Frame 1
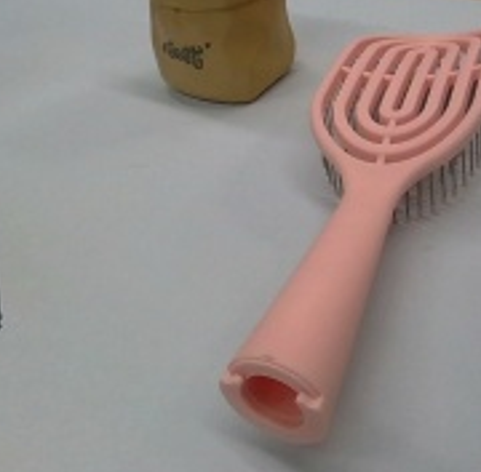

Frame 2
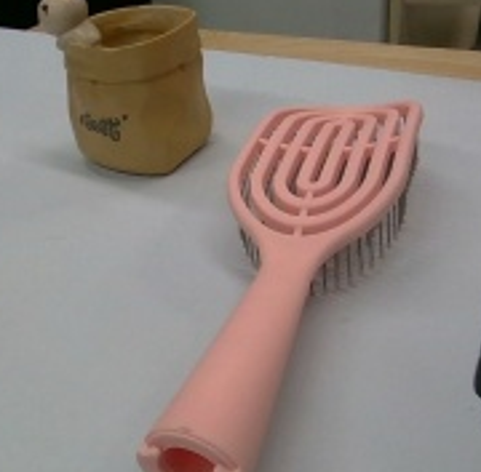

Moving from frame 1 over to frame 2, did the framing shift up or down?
up
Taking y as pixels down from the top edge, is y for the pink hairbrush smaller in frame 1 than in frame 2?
yes
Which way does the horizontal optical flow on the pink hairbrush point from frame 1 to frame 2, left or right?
left
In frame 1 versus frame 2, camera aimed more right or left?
left
